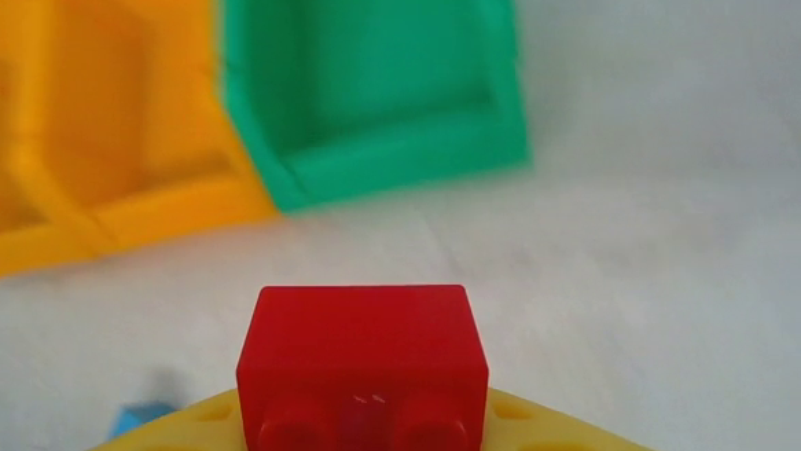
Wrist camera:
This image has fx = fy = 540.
Name the horizontal side of the gripper, as seen in the picture, where the orange bin at (128,117) is.
Options: left | right
left
If the orange bin at (128,117) were pushed to the small red brick at (362,411), would it move closer to the viewer or farther from the viewer?
Options: farther | closer
closer
Judging by depth from the camera, is the green bin at (362,35) closer or farther than the small red brick at (362,411)?
Options: farther | closer
farther
Should the small red brick at (362,411) go down or up in the frame in order to reach the orange bin at (128,117)?
Options: up | down
up
